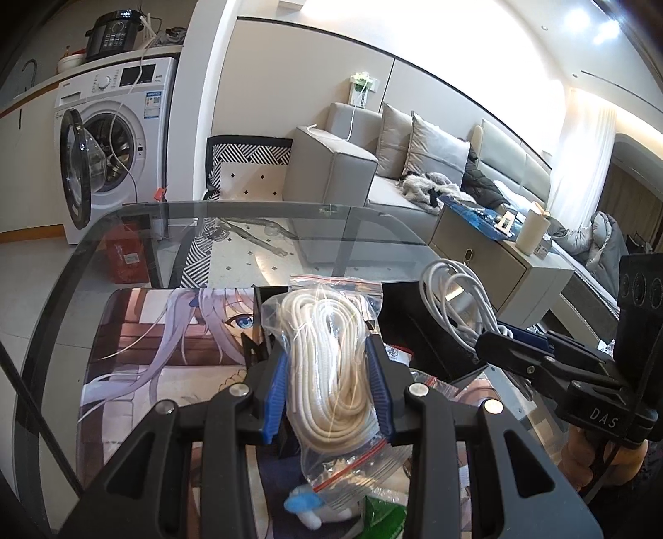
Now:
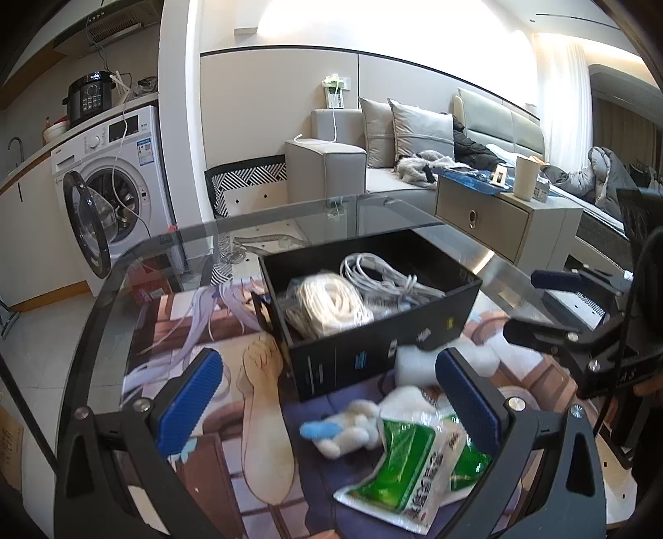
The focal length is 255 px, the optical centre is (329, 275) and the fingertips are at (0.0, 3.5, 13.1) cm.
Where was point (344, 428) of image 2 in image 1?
[327, 501]
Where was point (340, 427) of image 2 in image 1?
[323, 500]
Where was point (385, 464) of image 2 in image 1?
[361, 534]
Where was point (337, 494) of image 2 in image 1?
out of view
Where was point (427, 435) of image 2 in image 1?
[403, 515]
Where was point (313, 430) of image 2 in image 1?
[298, 504]
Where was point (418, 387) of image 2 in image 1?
[400, 461]
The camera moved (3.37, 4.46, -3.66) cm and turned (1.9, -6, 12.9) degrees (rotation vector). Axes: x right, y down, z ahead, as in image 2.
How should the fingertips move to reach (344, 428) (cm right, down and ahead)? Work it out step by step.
Same point in image 1: (327, 501)
Lens distortion: too large to triangulate
Depth by eye ≈ 14.3 cm
Right of the camera ≈ 1.0 cm
Down from the camera ≈ 9.8 cm
Offset = (right, down, depth) − fingertips = (1.0, 9.8, 14.3) − (0.0, 3.5, 13.1) = (1.0, 6.3, 1.2) cm
Would the fingertips close on that exact spot? no
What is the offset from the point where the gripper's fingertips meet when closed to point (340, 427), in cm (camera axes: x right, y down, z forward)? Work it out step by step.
Same point in image 1: (323, 500)
Lens distortion: too large to triangulate
Depth by eye ≈ 14.6 cm
Right of the camera ≈ 0.7 cm
Down from the camera ≈ 9.9 cm
Offset = (right, down, depth) − fingertips = (0.7, 9.9, 14.6) − (0.0, 3.5, 13.1) = (0.7, 6.4, 1.5) cm
Would the fingertips close on that exact spot? no
